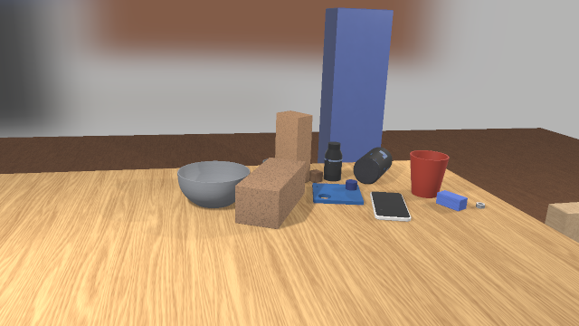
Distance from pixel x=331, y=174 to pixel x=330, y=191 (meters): 0.095 m
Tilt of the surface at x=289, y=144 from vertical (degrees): 0°
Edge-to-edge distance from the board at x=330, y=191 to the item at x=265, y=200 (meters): 0.018 m
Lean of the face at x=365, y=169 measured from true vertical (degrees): 0°
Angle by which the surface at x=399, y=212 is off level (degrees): 0°
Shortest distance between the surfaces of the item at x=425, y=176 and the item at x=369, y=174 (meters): 0.069 m
